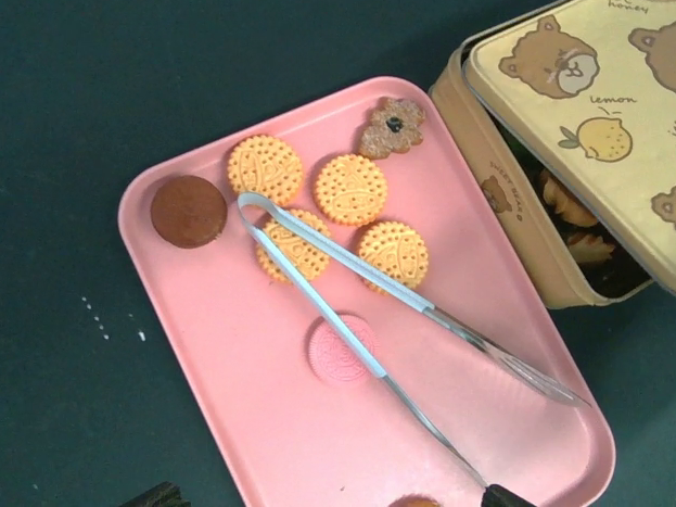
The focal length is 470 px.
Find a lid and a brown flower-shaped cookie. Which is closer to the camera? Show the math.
Lid: pixel (633, 83), depth ≈ 27.1 cm
Brown flower-shaped cookie: pixel (393, 135), depth ≈ 31.6 cm
Depths: 27.1 < 31.6
Answer: lid
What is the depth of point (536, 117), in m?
0.26
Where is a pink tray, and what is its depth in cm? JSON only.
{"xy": [322, 442], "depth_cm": 28.3}
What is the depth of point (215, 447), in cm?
27.7
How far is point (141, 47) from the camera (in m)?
0.31
